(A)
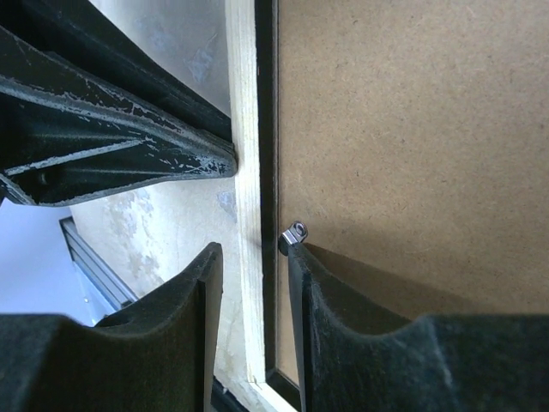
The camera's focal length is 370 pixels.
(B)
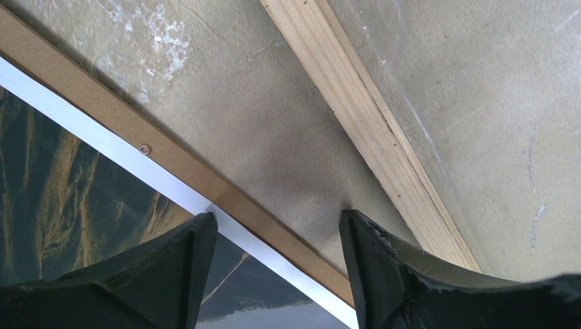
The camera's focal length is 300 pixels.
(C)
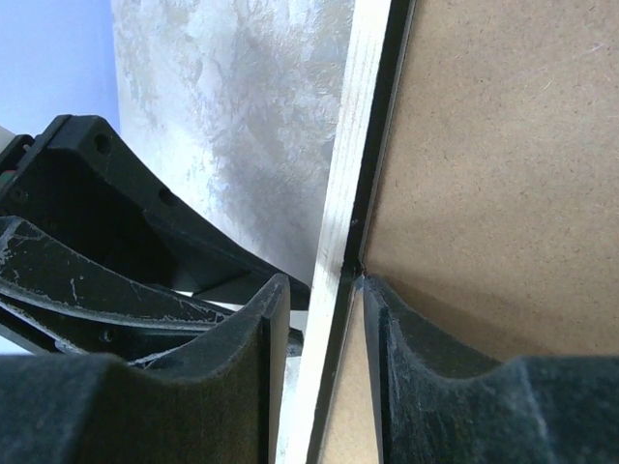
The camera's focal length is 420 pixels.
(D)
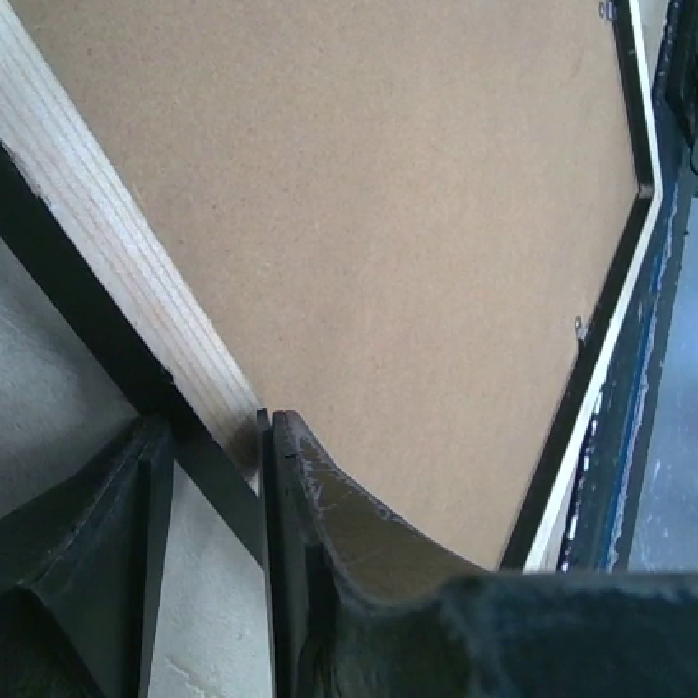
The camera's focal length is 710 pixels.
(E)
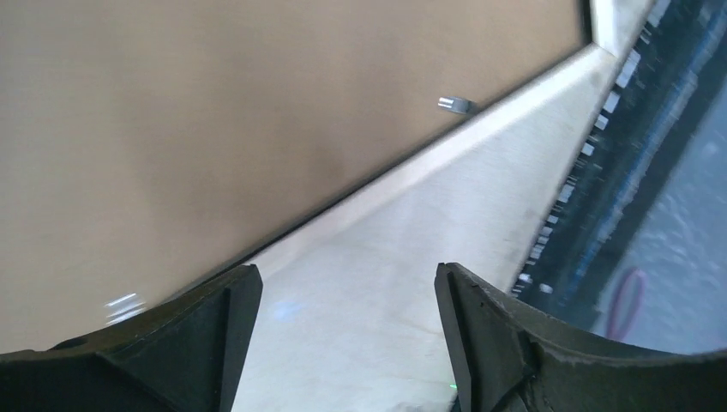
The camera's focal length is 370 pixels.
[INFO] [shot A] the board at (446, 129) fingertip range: 8.3 cm
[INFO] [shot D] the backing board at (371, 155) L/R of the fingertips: Right
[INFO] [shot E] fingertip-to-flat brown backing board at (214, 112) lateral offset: Left 6.2 cm
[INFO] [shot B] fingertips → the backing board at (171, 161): 5.8 cm
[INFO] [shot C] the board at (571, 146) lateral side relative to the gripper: Right
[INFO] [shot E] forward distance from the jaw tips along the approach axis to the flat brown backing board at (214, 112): 6.4 cm
